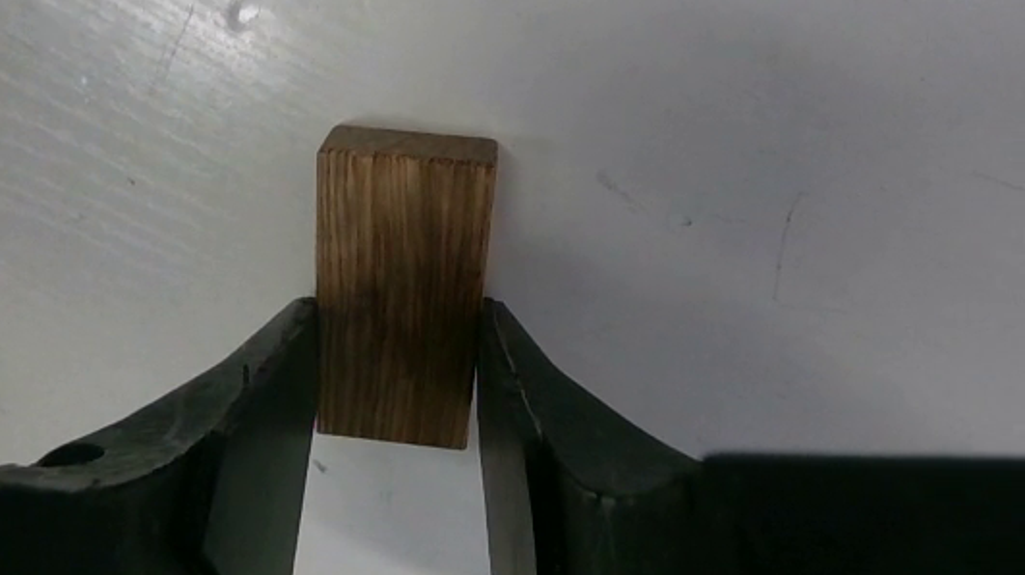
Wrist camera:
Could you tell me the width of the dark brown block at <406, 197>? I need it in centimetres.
2.8 cm.
